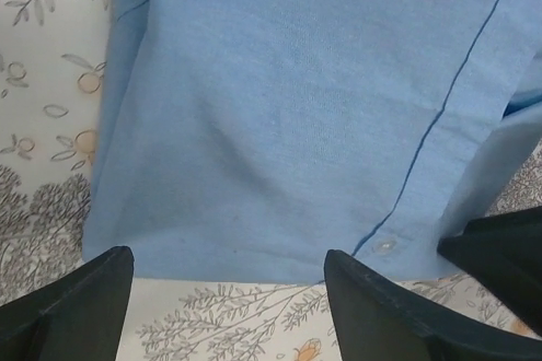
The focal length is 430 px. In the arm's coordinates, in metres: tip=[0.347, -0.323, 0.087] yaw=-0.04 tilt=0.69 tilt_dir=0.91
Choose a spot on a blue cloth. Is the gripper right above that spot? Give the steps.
Blue cloth: at (309, 94)
Where the gripper would land: (174, 208)
Gap right in the picture ≈ 0.062 m
Gap up in the picture ≈ 0.051 m
Picture right, in the arm's axes = (cos(yaw), sin(yaw)) = (cos(-0.04), sin(-0.04)) = (0.999, -0.040)
Picture up, in the arm's axes = (-sin(yaw), cos(yaw)) = (0.040, 0.999)
Move = gap right × picture right + gap up × picture up = 0.062 × (0.999, -0.040) + 0.051 × (0.040, 0.999) = (0.064, 0.048) m
New position = tip + move = (0.347, -0.323) + (0.064, 0.048) = (0.411, -0.275) m
Length of the move = √(0.064² + 0.048²) = 0.080 m
Lined up (within 0.02 m)? 0.080 ≥ 0.02, so no
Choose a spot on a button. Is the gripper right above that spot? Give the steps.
Button: at (382, 247)
Where the gripper would land: (174, 208)
Gap right in the picture ≈ 0.129 m
Gap up in the picture ≈ -0.042 m
Picture right, in the arm's axes = (cos(yaw), sin(yaw)) = (cos(-0.04), sin(-0.04)) = (0.999, -0.040)
Picture up, in the arm's axes = (-sin(yaw), cos(yaw)) = (0.040, 0.999)
Move = gap right × picture right + gap up × picture up = 0.129 × (0.999, -0.040) + (-0.042) × (0.040, 0.999) = (0.127, -0.047) m
New position = tip + move = (0.347, -0.323) + (0.127, -0.047) = (0.474, -0.370) m
Length of the move = √(0.127² + (-0.047)²) = 0.135 m
Lined up (within 0.02 m)? 0.135 ≥ 0.02, so no
